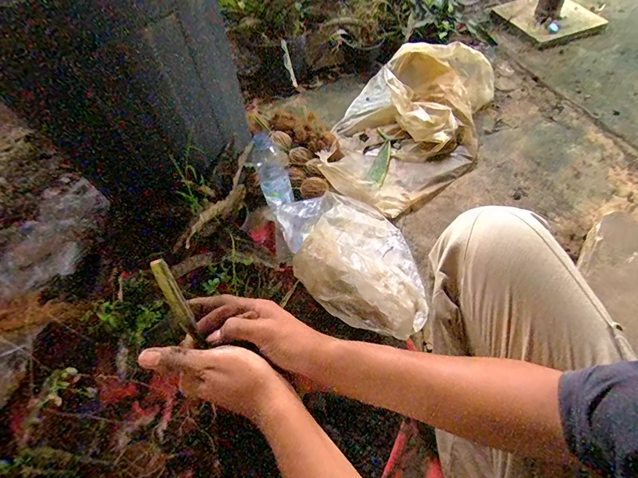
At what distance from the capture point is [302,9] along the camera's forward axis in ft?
3.75

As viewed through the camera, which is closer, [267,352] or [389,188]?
[267,352]

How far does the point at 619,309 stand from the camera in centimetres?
60.4

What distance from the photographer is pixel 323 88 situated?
1147 millimetres

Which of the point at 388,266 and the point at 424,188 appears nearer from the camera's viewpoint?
the point at 388,266

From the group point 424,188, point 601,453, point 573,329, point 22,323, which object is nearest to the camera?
point 601,453

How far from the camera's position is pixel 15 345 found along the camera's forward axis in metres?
0.63

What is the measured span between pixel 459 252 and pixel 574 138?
843 mm

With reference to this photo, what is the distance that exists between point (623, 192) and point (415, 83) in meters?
0.61

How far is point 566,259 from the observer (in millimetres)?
349

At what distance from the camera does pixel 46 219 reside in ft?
3.13

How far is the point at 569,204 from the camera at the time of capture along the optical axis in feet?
2.66

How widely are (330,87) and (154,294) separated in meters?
0.82

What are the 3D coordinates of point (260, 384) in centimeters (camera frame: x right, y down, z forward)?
(-4.6, 11.9, 29.9)

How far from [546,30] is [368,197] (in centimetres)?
101.9

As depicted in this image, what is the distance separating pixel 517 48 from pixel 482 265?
1217 mm

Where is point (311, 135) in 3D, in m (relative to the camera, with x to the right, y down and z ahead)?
(-0.014, -0.284, 0.990)

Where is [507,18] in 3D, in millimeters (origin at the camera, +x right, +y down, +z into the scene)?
(736, -855, 1329)

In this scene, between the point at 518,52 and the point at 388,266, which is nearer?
the point at 388,266

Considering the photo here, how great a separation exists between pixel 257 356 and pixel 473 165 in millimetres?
818

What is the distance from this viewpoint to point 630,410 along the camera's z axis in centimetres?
23.1

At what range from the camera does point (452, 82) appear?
99.0cm

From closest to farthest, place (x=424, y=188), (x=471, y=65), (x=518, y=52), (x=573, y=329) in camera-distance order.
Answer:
(x=573, y=329), (x=424, y=188), (x=471, y=65), (x=518, y=52)
